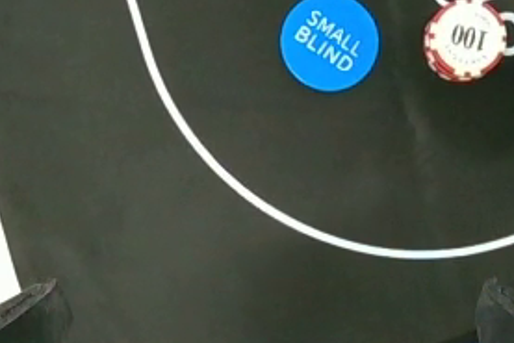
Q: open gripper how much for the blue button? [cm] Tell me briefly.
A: About 5.0 centimetres.
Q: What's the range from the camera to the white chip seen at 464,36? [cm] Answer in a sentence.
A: It's about 37.0 centimetres away.
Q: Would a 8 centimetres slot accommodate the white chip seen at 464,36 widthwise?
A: Yep.
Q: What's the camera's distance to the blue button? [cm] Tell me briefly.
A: Close to 37.2 centimetres.
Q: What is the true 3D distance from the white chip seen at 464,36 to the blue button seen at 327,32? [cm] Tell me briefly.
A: Roughly 7.0 centimetres in a straight line.
